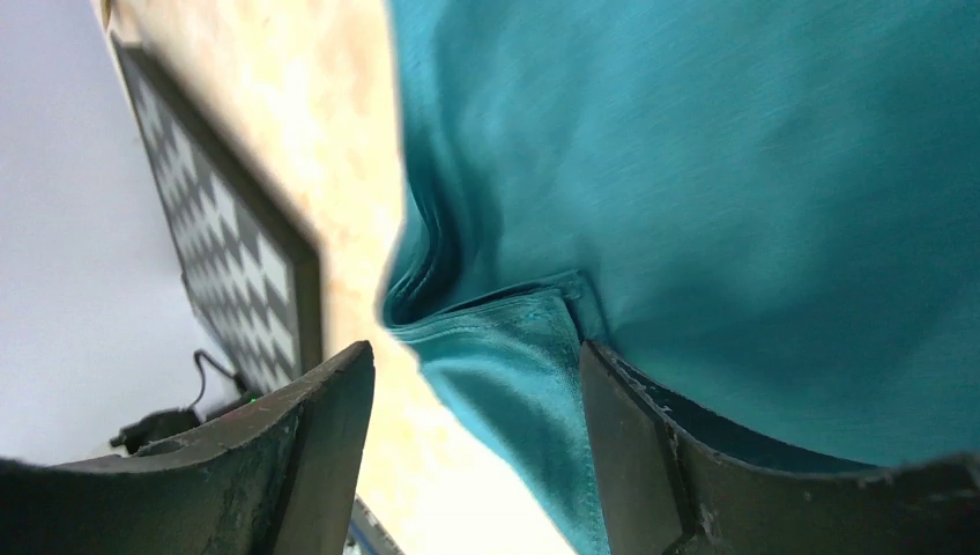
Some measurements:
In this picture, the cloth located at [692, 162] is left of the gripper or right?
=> Right
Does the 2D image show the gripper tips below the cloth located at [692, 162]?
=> Yes
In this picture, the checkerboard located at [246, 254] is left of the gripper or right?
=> Left
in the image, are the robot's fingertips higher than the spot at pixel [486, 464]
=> Yes
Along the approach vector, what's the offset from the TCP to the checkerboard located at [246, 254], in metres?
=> About 0.16 metres
